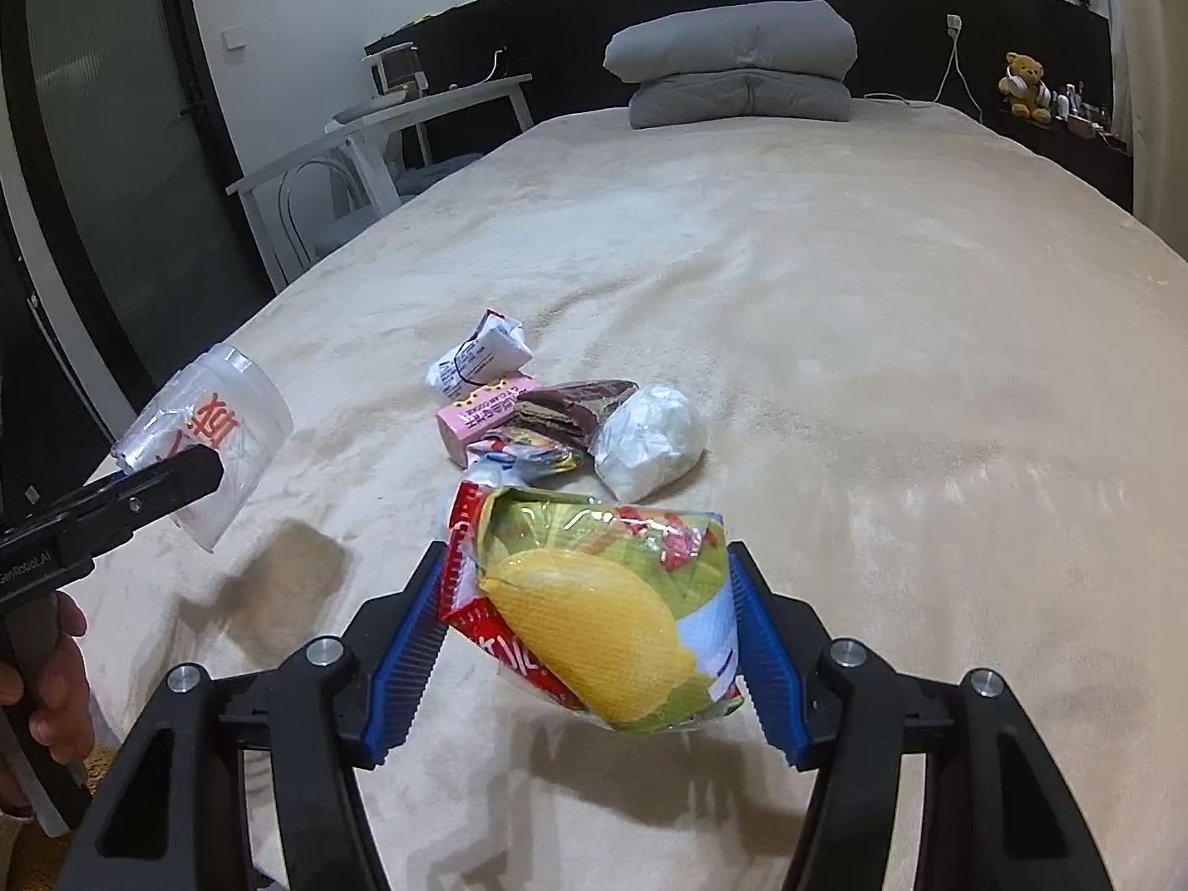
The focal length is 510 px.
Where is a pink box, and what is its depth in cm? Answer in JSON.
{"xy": [462, 422], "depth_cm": 27.5}
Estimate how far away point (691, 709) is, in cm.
8.5
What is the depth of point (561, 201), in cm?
69.6
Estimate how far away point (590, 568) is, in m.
0.092
